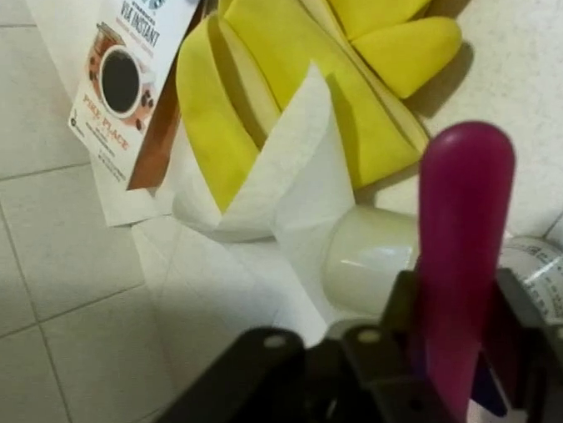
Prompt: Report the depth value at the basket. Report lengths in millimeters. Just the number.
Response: Not visible.

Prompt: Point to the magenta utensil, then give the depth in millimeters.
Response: (465, 183), 131 millimetres

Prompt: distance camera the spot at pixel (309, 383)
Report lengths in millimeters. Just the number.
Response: 112

